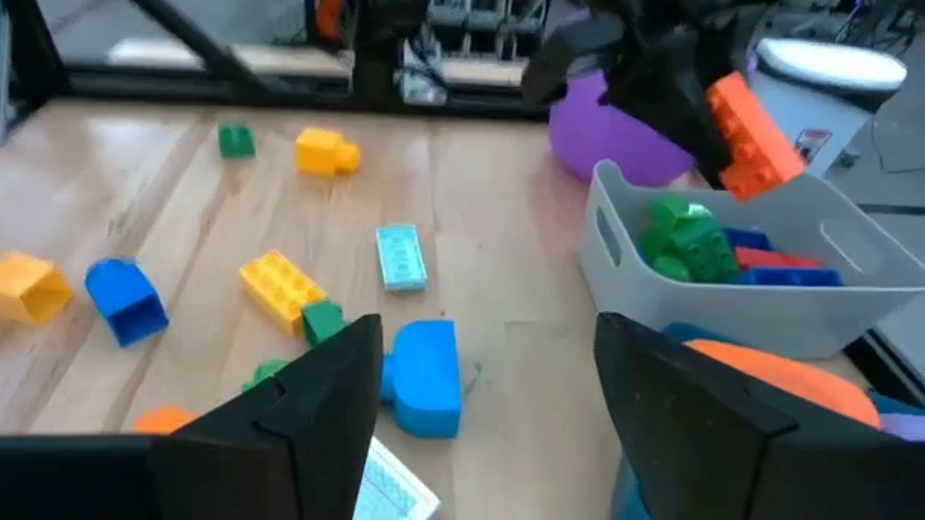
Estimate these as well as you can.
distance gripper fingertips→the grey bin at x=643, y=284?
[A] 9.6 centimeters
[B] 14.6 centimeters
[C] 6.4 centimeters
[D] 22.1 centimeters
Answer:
[D] 22.1 centimeters
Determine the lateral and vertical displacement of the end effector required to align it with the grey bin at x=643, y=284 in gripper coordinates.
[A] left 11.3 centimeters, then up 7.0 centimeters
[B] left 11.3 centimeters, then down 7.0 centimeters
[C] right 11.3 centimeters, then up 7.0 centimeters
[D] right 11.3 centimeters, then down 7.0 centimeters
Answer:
[D] right 11.3 centimeters, then down 7.0 centimeters
